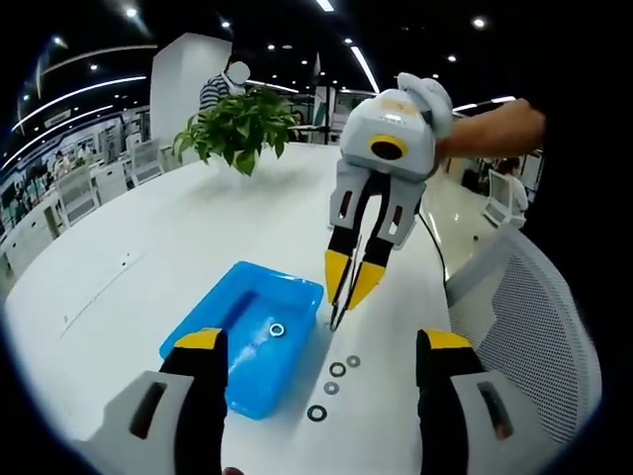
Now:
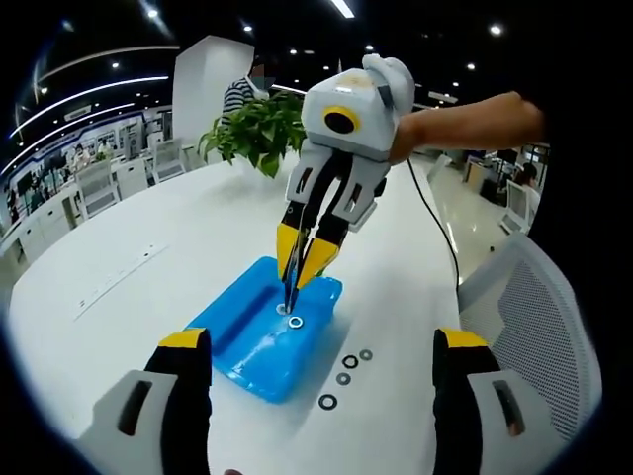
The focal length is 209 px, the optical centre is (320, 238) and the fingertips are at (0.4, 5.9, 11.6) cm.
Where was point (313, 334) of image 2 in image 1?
[297, 343]
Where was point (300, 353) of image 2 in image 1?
[284, 364]
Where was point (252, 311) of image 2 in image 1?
[232, 319]
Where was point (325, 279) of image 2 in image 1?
[305, 283]
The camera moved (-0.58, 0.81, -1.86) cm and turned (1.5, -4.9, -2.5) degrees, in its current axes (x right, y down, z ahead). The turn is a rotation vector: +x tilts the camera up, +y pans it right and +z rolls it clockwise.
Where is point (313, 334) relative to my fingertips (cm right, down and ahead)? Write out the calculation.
Same point in image 1: (297, 343)
Lens distortion: too large to triangulate
Depth ≈ 19.6 cm
Right of the camera ≈ -0.8 cm
Down from the camera ≈ 9.8 cm
From the fingertips = (right, down, depth) − fingertips = (-0.8, 9.8, 19.6) − (0.4, 5.9, 11.6) = (-1.2, 3.9, 8.0) cm
Between the fingers? no
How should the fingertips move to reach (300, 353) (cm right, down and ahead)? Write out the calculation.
Same point in image 1: (284, 364)
Lens distortion: too large to triangulate
Depth ≈ 17.4 cm
Right of the camera ≈ -1.9 cm
Down from the camera ≈ 10.8 cm
From the fingertips = (right, down, depth) − fingertips = (-1.9, 10.8, 17.4) − (0.4, 5.9, 11.6) = (-2.3, 4.9, 5.8) cm
Between the fingers? no
